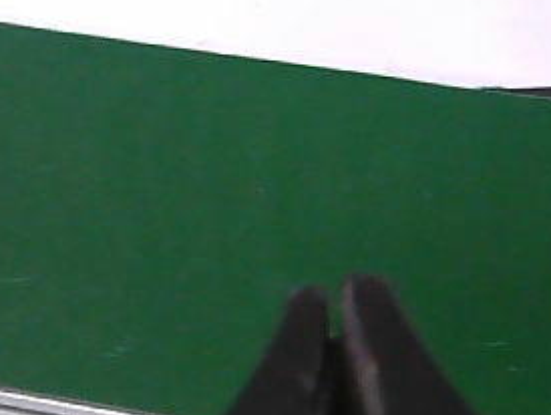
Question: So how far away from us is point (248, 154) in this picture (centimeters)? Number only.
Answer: 35.9

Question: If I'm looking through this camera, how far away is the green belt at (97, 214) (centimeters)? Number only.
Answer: 34.5

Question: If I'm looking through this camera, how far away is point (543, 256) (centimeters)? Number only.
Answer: 33.0

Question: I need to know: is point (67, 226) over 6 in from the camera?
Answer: yes

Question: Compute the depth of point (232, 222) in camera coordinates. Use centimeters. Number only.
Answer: 34.3

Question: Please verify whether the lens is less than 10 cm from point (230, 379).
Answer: no

